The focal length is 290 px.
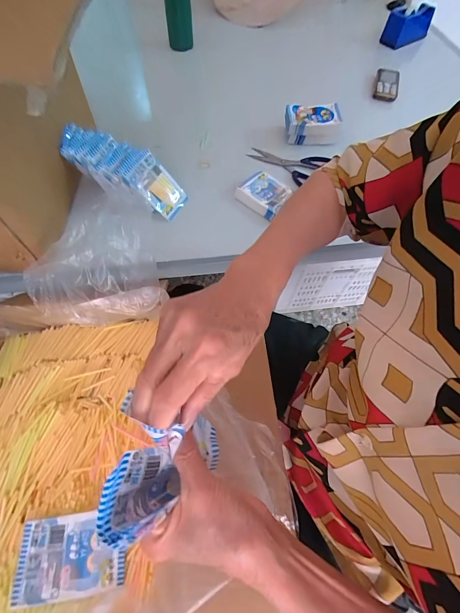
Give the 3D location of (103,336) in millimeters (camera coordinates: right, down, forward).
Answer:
(-193, 46, 449)

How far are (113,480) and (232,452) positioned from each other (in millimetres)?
169

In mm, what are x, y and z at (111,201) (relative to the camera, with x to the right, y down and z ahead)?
(-206, -183, 511)

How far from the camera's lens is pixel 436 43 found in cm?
111.2

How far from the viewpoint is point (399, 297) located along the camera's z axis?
244 millimetres

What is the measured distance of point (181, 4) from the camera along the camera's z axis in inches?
27.95

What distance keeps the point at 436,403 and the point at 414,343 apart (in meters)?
0.045

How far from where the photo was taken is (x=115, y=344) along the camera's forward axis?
17.73 inches

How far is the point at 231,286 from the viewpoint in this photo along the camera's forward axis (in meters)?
0.227

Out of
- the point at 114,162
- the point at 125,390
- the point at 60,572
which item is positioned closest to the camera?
the point at 60,572

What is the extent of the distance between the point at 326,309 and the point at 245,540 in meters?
1.119

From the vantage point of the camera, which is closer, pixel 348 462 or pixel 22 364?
pixel 348 462

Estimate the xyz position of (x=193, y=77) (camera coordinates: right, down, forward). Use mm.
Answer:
(-138, -860, 1104)

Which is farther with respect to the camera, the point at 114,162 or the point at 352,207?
the point at 114,162

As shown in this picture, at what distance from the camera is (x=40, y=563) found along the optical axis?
0.996 ft

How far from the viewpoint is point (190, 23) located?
79.7 centimetres

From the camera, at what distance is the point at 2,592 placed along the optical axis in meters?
0.294

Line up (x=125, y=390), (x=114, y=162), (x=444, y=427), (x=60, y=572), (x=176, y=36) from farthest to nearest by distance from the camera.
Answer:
(x=176, y=36) → (x=114, y=162) → (x=125, y=390) → (x=60, y=572) → (x=444, y=427)

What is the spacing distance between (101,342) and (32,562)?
0.831 feet

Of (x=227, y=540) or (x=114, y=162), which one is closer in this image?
(x=227, y=540)

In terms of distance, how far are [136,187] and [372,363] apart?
439 mm

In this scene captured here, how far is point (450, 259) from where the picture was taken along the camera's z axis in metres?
0.203

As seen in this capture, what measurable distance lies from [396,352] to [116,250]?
1.167 feet
